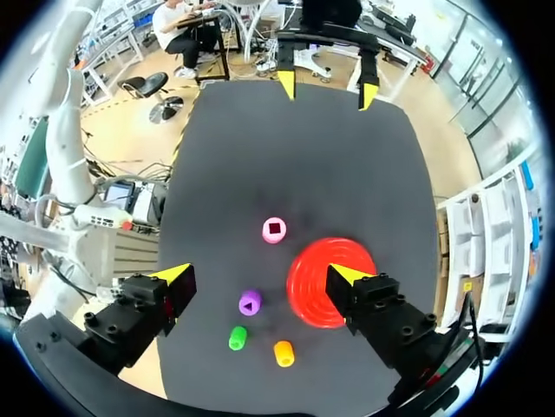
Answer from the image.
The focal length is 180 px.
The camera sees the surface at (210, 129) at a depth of 394 mm.
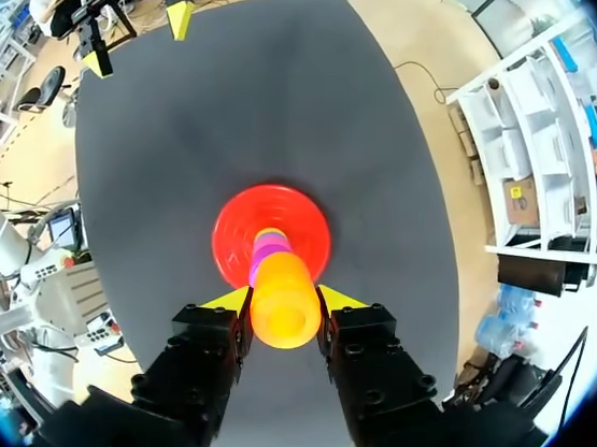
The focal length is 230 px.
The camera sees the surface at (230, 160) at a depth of 324 mm.
